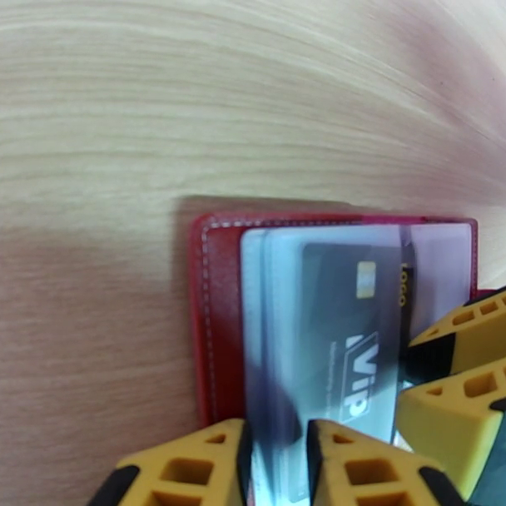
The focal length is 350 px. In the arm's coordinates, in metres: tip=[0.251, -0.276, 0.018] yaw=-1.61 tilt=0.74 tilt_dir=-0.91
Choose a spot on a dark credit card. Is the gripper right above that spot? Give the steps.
Dark credit card: at (344, 333)
Going straight down, the gripper lands at: (276, 428)
Offset right in the image ≈ 0.024 m
Offset up in the image ≈ 0.026 m
Image right, in the arm's axes = (cos(yaw), sin(yaw)) = (cos(-1.61), sin(-1.61)) = (-0.039, -0.999)
Image up, in the arm's axes = (-sin(yaw), cos(yaw)) = (0.999, -0.039)
Move = offset right × image right + offset up × image up = 0.024 × (-0.039, -0.999) + 0.026 × (0.999, -0.039) = (0.025, -0.025) m
Goal = tip + move = (0.251, -0.276) + (0.025, -0.025) = (0.276, -0.301) m
Distance to move = √(0.025² + (-0.025)²) = 0.035 m
Lined up (within 0.02 m)? 0.035 ≥ 0.02, so no
